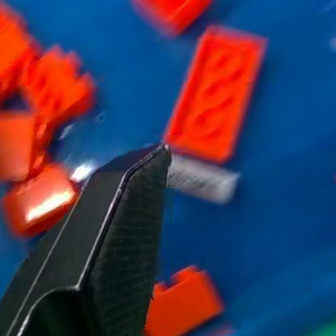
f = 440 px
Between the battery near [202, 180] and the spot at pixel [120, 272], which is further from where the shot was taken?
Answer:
The battery near [202, 180]
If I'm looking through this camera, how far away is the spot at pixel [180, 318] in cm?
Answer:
Around 17.8 cm
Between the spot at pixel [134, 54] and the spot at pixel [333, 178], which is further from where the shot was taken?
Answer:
The spot at pixel [134, 54]
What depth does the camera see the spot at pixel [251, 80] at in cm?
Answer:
Around 20.6 cm
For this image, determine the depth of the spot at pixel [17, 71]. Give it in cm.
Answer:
Around 22.2 cm
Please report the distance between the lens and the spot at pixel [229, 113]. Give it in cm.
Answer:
Around 20.2 cm
